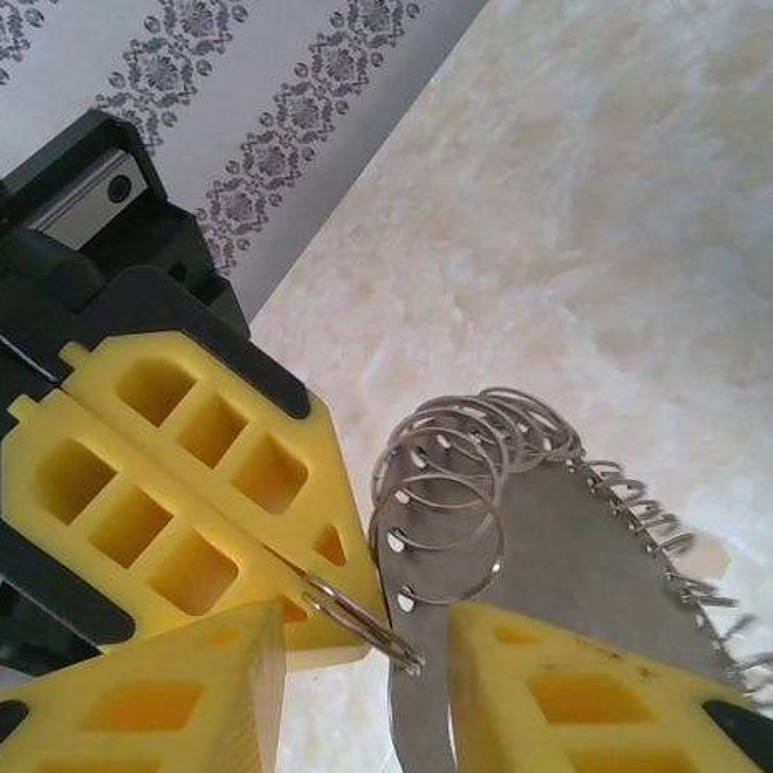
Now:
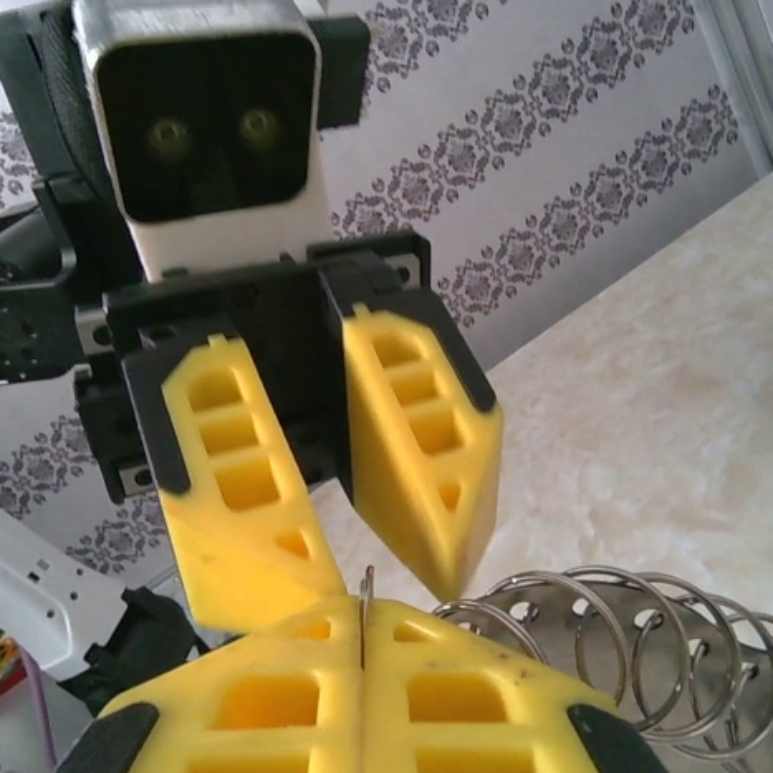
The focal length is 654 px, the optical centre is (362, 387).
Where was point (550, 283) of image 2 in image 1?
[379, 86]
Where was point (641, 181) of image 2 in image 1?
out of view
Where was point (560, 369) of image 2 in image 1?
[406, 170]
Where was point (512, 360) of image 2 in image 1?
[361, 179]
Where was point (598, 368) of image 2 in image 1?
[441, 154]
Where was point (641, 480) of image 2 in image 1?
[497, 248]
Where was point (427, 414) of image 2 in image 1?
moved
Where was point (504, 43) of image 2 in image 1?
out of view
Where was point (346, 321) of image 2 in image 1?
moved
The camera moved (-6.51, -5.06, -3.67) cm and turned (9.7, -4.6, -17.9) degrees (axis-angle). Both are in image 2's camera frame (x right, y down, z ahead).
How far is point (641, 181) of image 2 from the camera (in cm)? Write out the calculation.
Match in image 1: out of view, so can't triangulate
Depth by eye ≈ 73.4 cm
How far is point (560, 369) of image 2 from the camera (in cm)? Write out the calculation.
Match in image 1: (406, 170)
Lens distortion: small
With the camera's turn undone = (406, 170) rotated by (-9.7, 4.6, 17.9) degrees = (502, 315)
Parallax in x = 502 − 560 = -58 px
Pixels from centre = 502 − 362 = 140 px
Depth = (focal length × move right − pixels from centre × move ahead) ÷ parallax = (654 × (-6.51) − 140 × (-3.67)) ÷ (-58) = (-4257.54 − (-513.8)) ÷ (-58) = -3743.74 ÷ (-58) = 64.5 cm
